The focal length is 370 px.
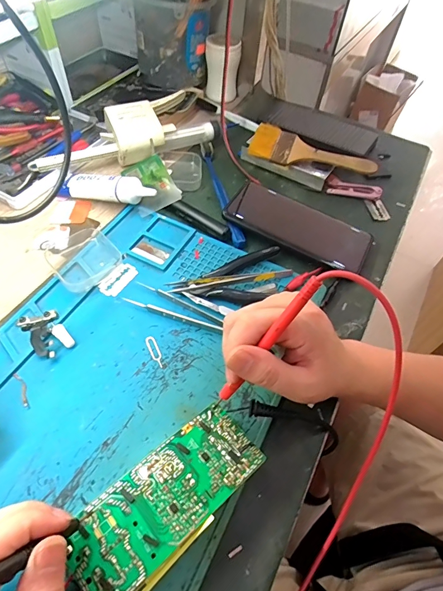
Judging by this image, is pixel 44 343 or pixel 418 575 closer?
pixel 44 343

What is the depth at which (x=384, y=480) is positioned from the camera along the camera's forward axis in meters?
0.515

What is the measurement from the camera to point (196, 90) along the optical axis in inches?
23.18

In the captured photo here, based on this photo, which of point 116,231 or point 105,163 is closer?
point 116,231

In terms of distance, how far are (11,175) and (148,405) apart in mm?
342

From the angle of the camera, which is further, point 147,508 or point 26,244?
point 26,244

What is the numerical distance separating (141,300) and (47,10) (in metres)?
0.389

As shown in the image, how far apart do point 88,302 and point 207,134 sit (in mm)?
292

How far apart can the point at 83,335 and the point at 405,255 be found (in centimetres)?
153.9

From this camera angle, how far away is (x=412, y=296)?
163.5 cm

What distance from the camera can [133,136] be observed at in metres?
0.457

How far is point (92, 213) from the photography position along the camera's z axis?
1.431 ft

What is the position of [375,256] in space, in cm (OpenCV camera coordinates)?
(17.6, -4.5, 41.9)

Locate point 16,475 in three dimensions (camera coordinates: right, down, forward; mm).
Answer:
(-149, 131, 266)

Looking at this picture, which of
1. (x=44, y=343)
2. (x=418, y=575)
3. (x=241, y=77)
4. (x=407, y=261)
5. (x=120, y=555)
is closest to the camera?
(x=120, y=555)

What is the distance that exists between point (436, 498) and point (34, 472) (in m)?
0.480

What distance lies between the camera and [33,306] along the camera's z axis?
1.133 feet

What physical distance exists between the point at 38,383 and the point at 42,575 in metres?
0.156

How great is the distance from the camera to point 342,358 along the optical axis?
26.4 centimetres

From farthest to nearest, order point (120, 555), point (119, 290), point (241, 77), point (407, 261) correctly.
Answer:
point (407, 261) → point (241, 77) → point (119, 290) → point (120, 555)

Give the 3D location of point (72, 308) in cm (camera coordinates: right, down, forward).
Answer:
(-14.2, 1.3, 34.9)

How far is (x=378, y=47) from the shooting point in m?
1.951

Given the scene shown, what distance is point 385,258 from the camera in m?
0.420
